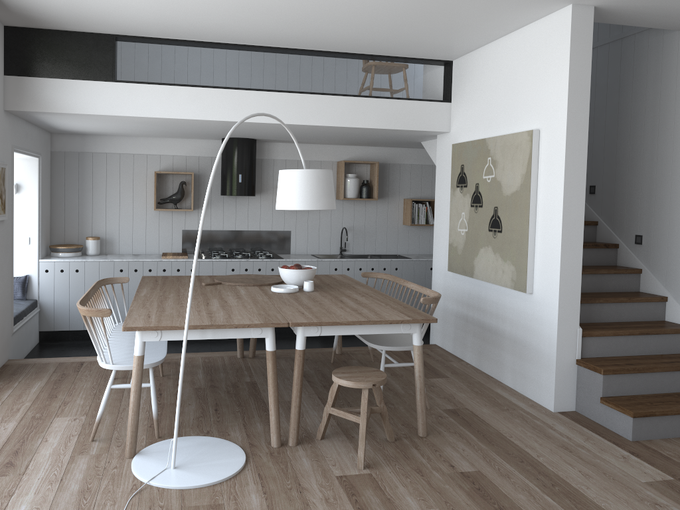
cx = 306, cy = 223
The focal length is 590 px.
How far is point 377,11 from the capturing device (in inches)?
169

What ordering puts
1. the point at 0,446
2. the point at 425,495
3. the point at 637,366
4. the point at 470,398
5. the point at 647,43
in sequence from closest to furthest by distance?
the point at 425,495 < the point at 0,446 < the point at 637,366 < the point at 470,398 < the point at 647,43

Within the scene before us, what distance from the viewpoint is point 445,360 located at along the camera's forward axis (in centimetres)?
544

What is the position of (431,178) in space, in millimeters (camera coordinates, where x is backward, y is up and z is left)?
(-7794, 601, -1661)

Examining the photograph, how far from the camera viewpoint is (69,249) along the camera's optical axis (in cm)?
652

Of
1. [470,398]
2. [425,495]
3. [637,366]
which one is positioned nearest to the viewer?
[425,495]

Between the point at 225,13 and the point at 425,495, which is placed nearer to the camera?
the point at 425,495

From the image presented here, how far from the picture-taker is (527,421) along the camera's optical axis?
3968mm

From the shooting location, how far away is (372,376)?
3.42 metres

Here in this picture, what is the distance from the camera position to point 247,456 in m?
3.34

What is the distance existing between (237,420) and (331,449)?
2.42 feet

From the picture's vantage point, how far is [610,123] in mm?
5319

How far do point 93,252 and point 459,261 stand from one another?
4.07 metres

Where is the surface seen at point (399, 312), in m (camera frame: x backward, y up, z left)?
(-3.80, -0.58, -0.61)

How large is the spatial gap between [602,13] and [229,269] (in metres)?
4.40

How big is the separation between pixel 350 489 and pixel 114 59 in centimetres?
395

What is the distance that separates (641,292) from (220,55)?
4170 millimetres

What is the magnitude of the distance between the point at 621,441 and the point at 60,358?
4443 mm

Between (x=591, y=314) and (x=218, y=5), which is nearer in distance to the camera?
(x=218, y=5)

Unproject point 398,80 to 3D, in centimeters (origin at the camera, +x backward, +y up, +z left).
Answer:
(-571, 140, -90)

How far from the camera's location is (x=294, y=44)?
5251 mm

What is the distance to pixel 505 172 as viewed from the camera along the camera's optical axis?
4.70m

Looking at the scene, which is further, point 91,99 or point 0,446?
point 91,99
